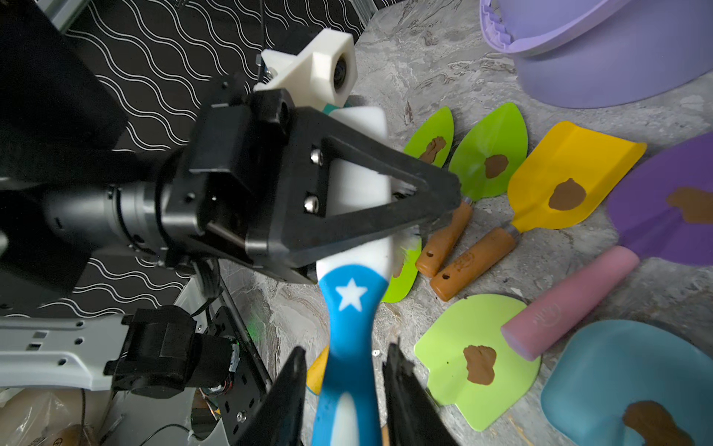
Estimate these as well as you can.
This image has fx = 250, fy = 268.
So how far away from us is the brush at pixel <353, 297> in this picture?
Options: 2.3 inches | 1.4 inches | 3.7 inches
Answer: 3.7 inches
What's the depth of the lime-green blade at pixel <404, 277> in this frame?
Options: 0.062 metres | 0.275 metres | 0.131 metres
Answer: 0.275 metres
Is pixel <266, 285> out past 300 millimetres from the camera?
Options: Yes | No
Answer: Yes
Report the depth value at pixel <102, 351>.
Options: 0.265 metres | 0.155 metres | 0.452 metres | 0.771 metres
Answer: 0.265 metres
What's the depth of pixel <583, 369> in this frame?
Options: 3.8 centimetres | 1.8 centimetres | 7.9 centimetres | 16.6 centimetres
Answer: 16.6 centimetres
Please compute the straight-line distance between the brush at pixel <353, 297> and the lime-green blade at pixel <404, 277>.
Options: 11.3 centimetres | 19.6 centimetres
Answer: 19.6 centimetres
